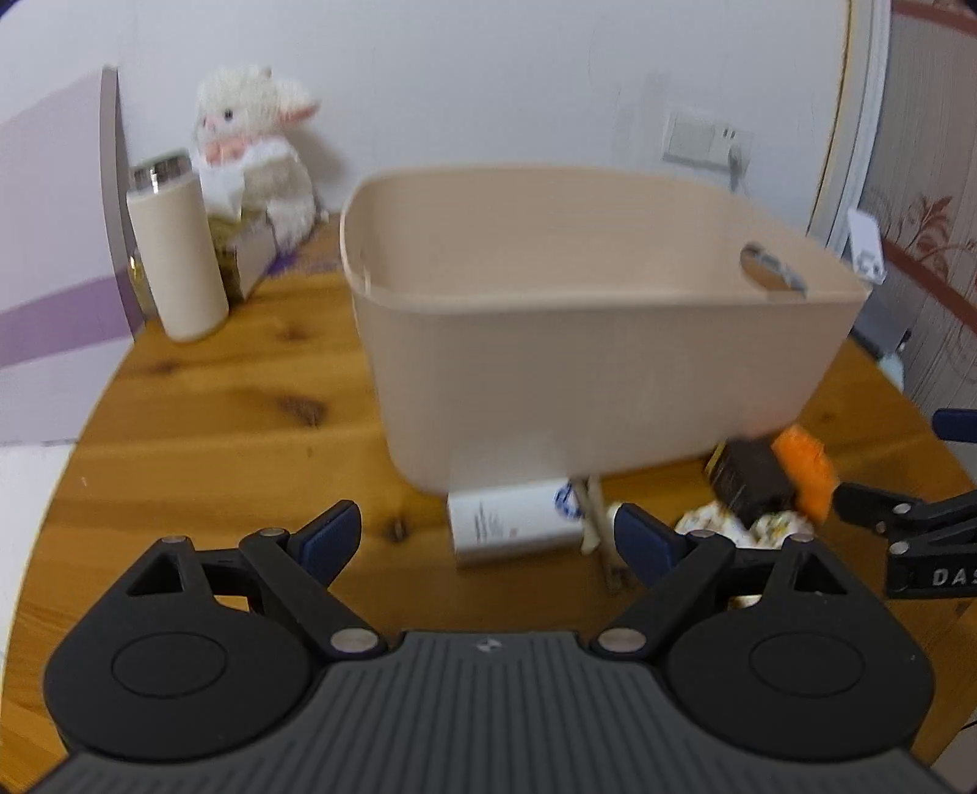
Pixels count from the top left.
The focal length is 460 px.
### If you measured both the white tube and the beige plastic basket at (599, 342), which would turn out narrower?
the white tube

### In the picture, would the dark box at (748, 483) be moved right or left to get to the white tube?
left

### To land on the white tube, should the white plush lamb move up or down on screen?
down

### The beige plastic basket at (599, 342) is fixed in place; which horizontal direction should the white plush lamb be shifted to reach it?
right

### Would getting the white plush lamb to the dark box at (748, 483) involve moving it closer to the camera or farther from the camera?
closer

